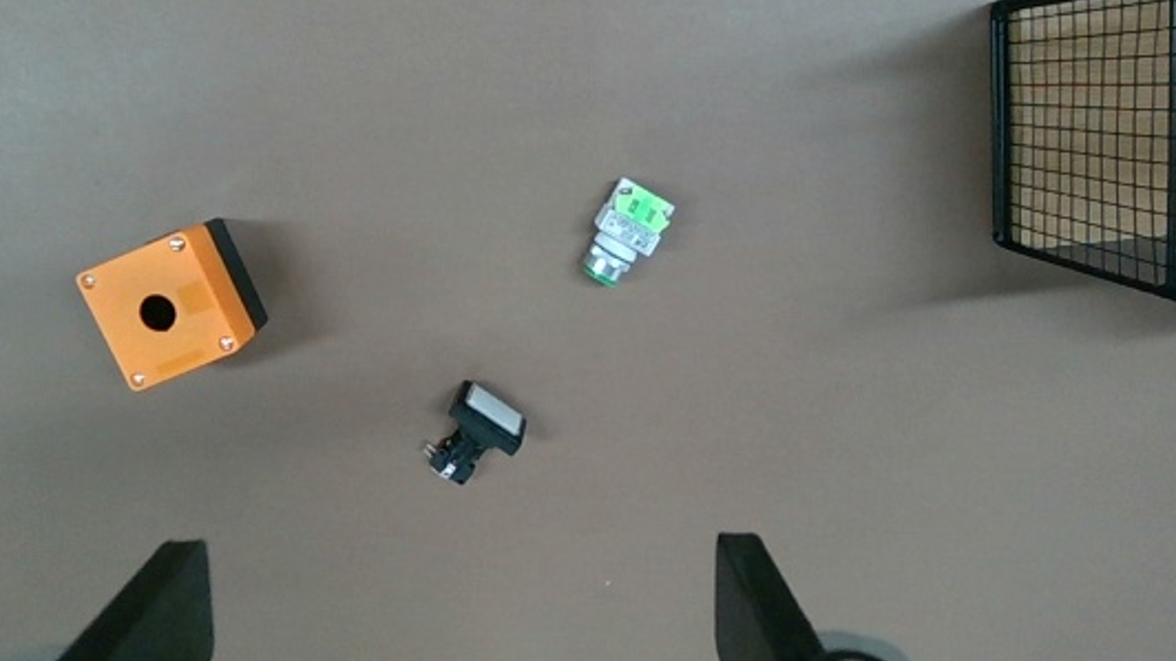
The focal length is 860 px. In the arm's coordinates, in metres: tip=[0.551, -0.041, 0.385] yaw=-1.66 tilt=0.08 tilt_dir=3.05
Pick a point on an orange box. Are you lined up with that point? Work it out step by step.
Orange box: pixel (173, 306)
Spot straight below the gripper: (506, 225)
Offset right in the picture ≈ -0.194 m
Offset up in the picture ≈ -0.035 m
Picture right, in the arm's axes = (cos(yaw), sin(yaw)) = (cos(-1.66), sin(-1.66)) = (-0.089, -0.996)
Picture up, in the arm's axes = (-sin(yaw), cos(yaw)) = (0.996, -0.089)
Move = offset right × picture right + offset up × picture up = -0.194 × (-0.089, -0.996) + (-0.035) × (0.996, -0.089) = (-0.018, 0.196) m
Target = tip + move = (0.551, -0.041) + (-0.018, 0.196) = (0.533, 0.155) m
Distance to move = √((-0.018)² + 0.196²) = 0.197 m
Lined up (within 0.02 m)? 0.197 ≥ 0.02, so no
